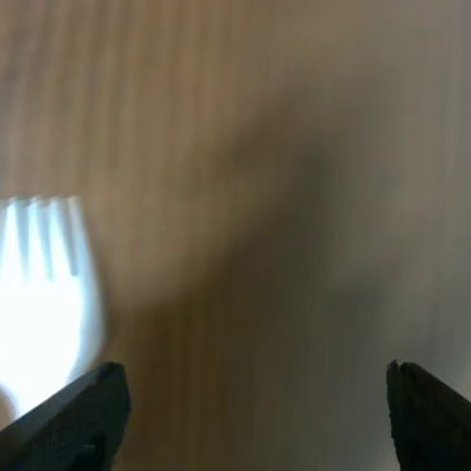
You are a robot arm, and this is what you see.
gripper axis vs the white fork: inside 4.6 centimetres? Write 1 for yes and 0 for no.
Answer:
0
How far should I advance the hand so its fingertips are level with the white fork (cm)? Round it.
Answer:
Something like 3 centimetres.
